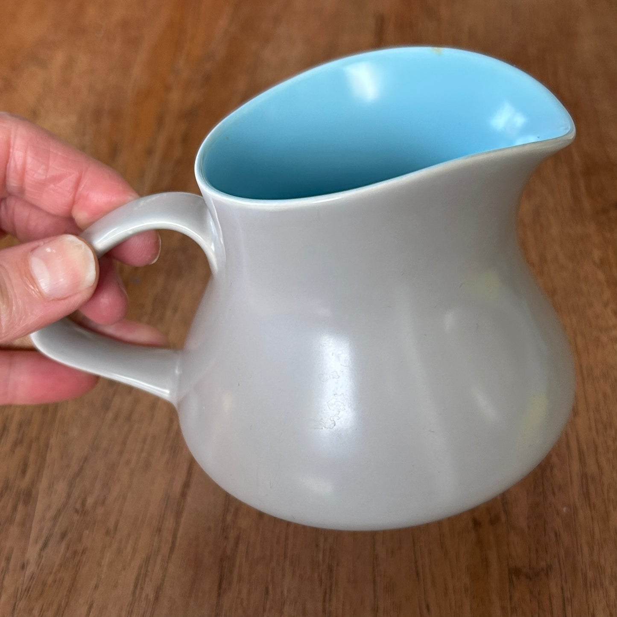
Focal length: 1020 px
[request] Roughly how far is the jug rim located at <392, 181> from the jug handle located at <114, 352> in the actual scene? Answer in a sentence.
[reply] The jug handle located at <114, 352> lies at a distance from the jug rim located at <392, 181> of about 0.116 m.
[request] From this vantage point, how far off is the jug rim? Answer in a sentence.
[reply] The camera is separated from the jug rim by 0.205 m.
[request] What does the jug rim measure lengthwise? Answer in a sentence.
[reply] The physical length of the jug rim comes to roughly 0.079 m.
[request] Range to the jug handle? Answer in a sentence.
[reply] Seen from the camera, the jug handle lies at a depth of 0.288 m.
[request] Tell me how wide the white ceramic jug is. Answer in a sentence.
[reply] The white ceramic jug measures 0.113 m across.
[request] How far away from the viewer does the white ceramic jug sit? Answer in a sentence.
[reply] The distance from the camera to the white ceramic jug is 0.224 m.
